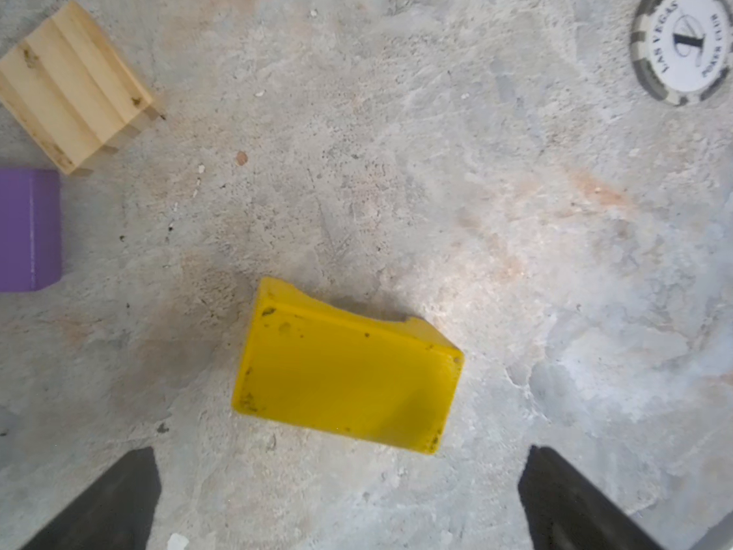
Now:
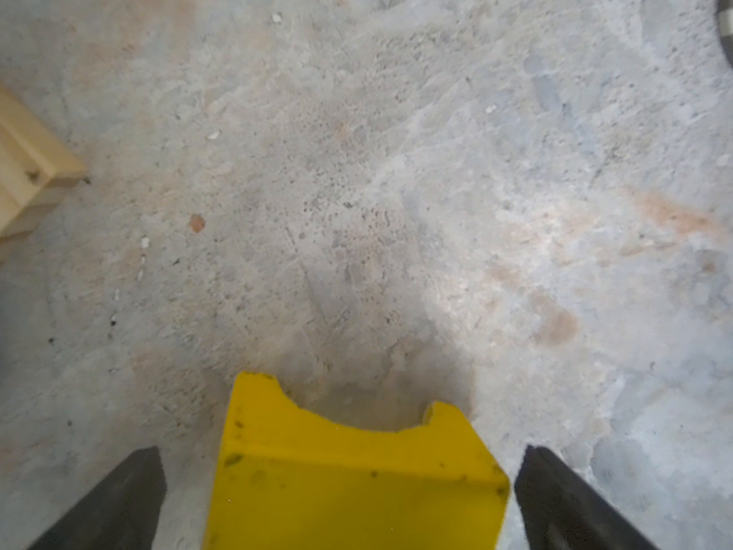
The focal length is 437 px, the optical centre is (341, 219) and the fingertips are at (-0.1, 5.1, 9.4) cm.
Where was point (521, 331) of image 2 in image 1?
[479, 268]
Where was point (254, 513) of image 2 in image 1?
[280, 355]
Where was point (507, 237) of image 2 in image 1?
[472, 194]
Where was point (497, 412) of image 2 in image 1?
[458, 331]
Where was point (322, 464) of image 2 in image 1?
[332, 324]
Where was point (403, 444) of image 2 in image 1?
[387, 326]
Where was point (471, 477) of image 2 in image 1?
[436, 346]
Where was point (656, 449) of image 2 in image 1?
[580, 375]
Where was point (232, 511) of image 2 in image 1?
[263, 350]
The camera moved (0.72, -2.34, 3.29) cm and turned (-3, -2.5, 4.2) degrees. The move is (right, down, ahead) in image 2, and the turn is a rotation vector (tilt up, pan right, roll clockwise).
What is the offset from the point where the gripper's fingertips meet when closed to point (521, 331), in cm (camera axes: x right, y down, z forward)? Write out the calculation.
Same point in image 1: (479, 268)
Lens distortion: small
Without the rotation = (479, 268) rotated by (3, 2.5, -4.2) degrees = (502, 234)
Shift in y = 234 − 331 = -97 px
Pixels from centre = 234 − 219 = 15 px
Depth = (focal length × move down − pixels from centre × move ahead) ÷ shift = (437 × (-2.34) − 15 × 3.29) ÷ (-97) = (-1022.58 − 49.35) ÷ (-97) = -1071.93 ÷ (-97) = 11.1 cm
Right of the camera ≈ 4.5 cm
Down from the camera ≈ 2.6 cm
Offset = (right, down, depth) − fingertips = (4.5, 2.6, 11.1) − (-0.1, 5.1, 9.4) = (4.6, -2.5, 1.7) cm
Between the fingers? no
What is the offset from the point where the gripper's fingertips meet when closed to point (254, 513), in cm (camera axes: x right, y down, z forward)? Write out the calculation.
Same point in image 1: (280, 355)
Lens distortion: small
Without the rotation = (280, 355) rotated by (3, 2.5, -4.2) degrees = (309, 333)
Shift in y = 333 − 513 = -180 px
Pixels from centre = 333 − 219 = 114 px
Depth = (focal length × move down − pixels from centre × move ahead) ÷ shift = (437 × (-2.34) − 114 × 3.29) ÷ (-180) = (-1022.58 − 375.06) ÷ (-180) = -1397.64 ÷ (-180) = 7.8 cm
Right of the camera ≈ -1.5 cm
Down from the camera ≈ 4.9 cm
Offset = (right, down, depth) − fingertips = (-1.5, 4.9, 7.8) − (-0.1, 5.1, 9.4) = (-1.4, -0.2, -1.6) cm
Between the fingers? yes
